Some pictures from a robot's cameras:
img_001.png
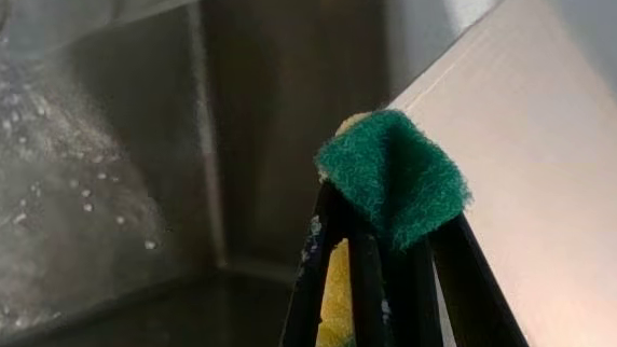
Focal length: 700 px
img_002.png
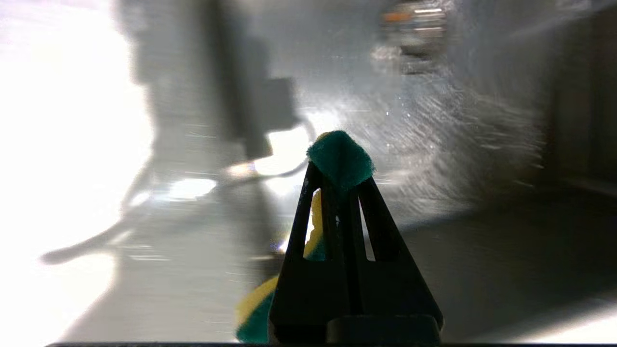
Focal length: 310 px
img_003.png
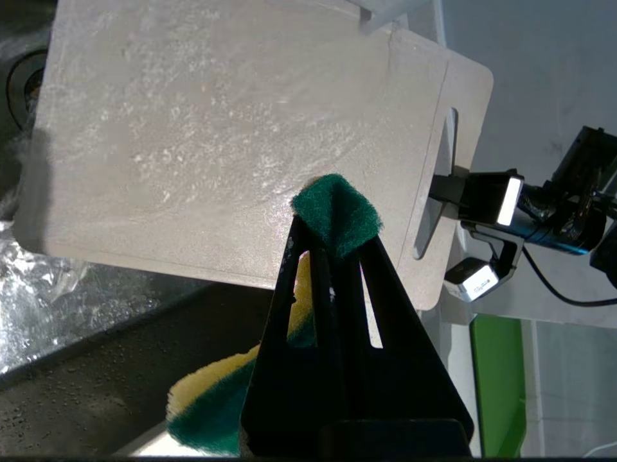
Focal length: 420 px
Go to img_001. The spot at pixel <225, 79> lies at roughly sixty-four centimetres from the camera.
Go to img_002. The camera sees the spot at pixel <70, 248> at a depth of thirty-seven centimetres.
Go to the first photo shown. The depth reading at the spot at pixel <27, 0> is fifty-five centimetres.
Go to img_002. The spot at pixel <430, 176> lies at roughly forty-four centimetres from the camera.
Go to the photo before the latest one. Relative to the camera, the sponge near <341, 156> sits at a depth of eleven centimetres.
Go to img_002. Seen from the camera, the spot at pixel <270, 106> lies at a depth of thirty-nine centimetres.
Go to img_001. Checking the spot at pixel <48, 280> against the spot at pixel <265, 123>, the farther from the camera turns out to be the spot at pixel <265, 123>.
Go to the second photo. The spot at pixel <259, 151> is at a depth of thirty-nine centimetres.
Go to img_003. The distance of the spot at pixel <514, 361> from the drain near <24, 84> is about one hundred eight centimetres.
